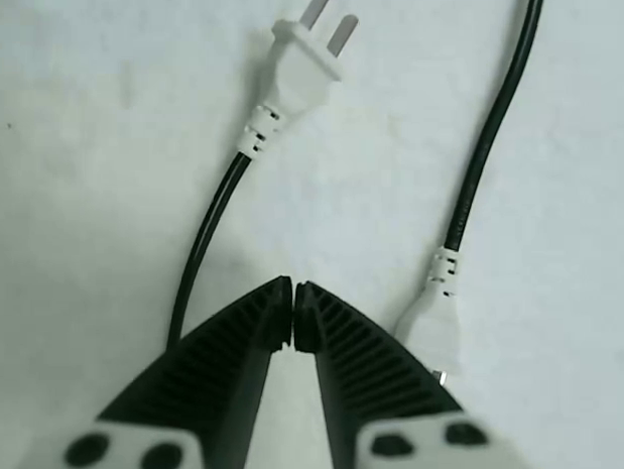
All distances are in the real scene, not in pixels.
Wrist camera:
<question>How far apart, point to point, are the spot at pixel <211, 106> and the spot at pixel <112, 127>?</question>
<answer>about 0.031 m</answer>
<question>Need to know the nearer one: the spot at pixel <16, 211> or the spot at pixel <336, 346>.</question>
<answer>the spot at pixel <336, 346></answer>
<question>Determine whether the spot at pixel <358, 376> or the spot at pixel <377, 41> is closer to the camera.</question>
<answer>the spot at pixel <358, 376></answer>
